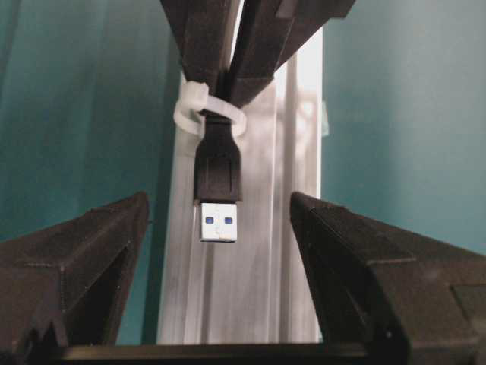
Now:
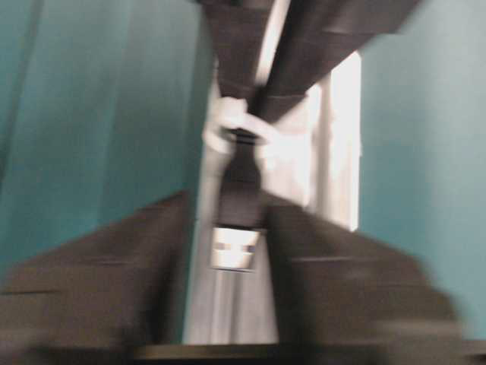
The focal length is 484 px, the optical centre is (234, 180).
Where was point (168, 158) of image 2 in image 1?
[145, 142]
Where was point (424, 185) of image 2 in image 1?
[388, 161]
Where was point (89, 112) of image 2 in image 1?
[69, 100]
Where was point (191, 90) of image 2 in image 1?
[166, 76]
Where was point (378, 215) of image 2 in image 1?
[344, 191]
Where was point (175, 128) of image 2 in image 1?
[151, 114]
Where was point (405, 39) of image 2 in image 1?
[370, 23]
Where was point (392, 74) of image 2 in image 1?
[357, 58]
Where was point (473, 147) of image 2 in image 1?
[434, 125]
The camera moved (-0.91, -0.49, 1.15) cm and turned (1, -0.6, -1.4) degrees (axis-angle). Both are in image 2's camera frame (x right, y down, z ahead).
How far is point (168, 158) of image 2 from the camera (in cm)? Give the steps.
In image 1: (145, 142)
Lens distortion: small
With the camera's turn undone = (145, 142) rotated by (-1, 0.6, 1.4) degrees = (151, 148)
Parallax in x = 151 - 168 = -17 px
Pixels from centre = 151 - 234 = -83 px
Depth = (focal length · move right - pixels from centre · move ahead) / parallax = (484 · (-0.91) - (-83) · 1.15) / (-17) = (-440.44 - (-95.45)) / (-17) = -344.99 / (-17) = 20.3 cm
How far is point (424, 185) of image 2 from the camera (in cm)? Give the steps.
In image 1: (388, 161)
Lens distortion: small
With the camera's turn undone = (388, 161) rotated by (-1, 0.6, 1.4) degrees = (394, 173)
Parallax in x = 394 - 424 = -30 px
Pixels from centre = 394 - 234 = 160 px
Depth = (focal length · move right - pixels from centre · move ahead) / parallax = (484 · (-0.91) - 160 · 1.15) / (-30) = (-440.44 - 184) / (-30) = -624.44 / (-30) = 20.8 cm
